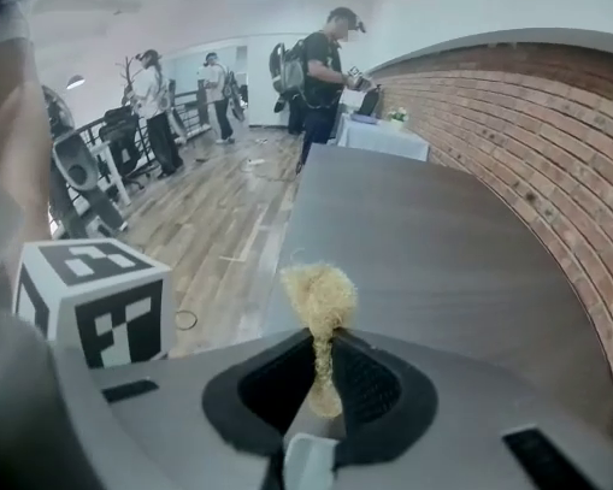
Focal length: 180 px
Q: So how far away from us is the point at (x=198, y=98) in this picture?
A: 9.1ft.
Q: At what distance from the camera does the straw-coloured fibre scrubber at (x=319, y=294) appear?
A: 0.4ft.
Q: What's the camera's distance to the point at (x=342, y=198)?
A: 1.3ft.
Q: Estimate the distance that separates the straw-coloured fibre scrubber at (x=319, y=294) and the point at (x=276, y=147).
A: 10.3ft.
